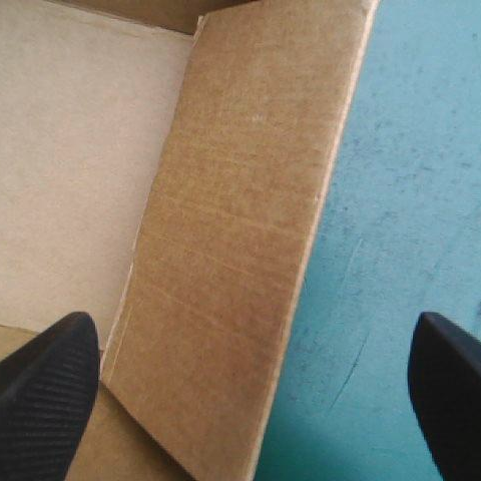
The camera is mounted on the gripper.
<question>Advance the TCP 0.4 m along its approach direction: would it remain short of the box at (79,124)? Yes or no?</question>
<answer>No</answer>
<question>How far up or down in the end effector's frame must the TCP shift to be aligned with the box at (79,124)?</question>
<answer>Up 2.5 cm</answer>
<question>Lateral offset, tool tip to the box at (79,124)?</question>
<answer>Left 9.3 cm</answer>
